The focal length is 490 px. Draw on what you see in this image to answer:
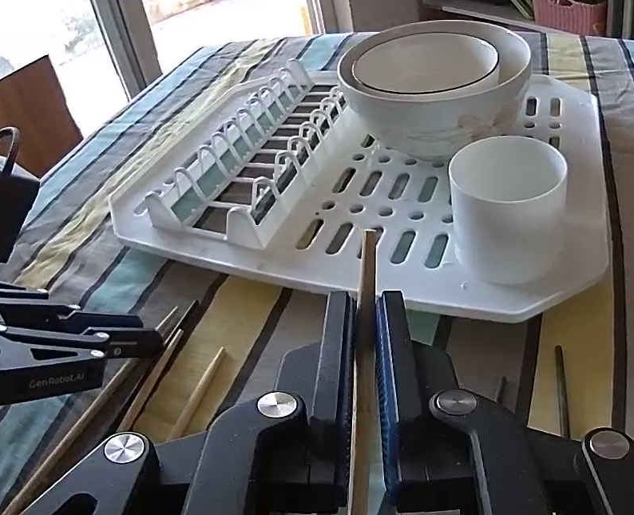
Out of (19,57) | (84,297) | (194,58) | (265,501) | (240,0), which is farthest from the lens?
(240,0)

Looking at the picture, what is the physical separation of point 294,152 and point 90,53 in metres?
1.050

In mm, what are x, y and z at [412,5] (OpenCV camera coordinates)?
(320, -856, 1504)

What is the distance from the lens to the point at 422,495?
0.236ft

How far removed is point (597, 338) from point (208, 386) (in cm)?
22.5

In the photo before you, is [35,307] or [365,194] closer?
[35,307]

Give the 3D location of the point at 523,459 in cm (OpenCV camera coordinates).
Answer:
(3.0, 3.2, 6.6)

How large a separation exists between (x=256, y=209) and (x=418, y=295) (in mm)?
154

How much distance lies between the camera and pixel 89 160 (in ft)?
1.717

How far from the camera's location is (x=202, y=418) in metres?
0.267

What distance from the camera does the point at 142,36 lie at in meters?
1.162

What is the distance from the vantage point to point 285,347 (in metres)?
0.292

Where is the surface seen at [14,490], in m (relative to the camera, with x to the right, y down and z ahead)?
(-0.190, 0.153, 0.241)

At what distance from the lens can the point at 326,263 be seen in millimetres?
320

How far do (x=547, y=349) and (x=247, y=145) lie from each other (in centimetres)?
31.4

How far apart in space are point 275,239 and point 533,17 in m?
1.288

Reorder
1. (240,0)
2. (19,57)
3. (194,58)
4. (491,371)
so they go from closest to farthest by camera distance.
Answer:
(491,371) < (194,58) < (19,57) < (240,0)

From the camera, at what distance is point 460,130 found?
0.322 metres

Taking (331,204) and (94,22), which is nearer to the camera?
(331,204)

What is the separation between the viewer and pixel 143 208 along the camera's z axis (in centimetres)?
41.1

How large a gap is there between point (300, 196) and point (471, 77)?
0.549 feet

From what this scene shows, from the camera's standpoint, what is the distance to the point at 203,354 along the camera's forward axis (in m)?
0.300
